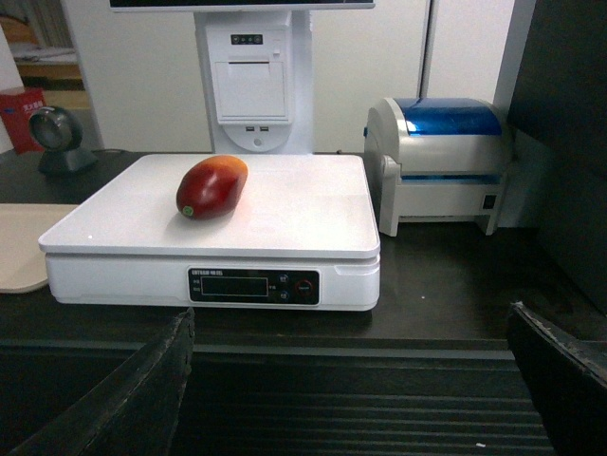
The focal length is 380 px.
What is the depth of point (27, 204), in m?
0.635
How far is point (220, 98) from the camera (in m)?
0.605
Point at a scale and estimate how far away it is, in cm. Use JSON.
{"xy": [119, 256], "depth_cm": 38.8}
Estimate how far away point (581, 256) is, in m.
0.453
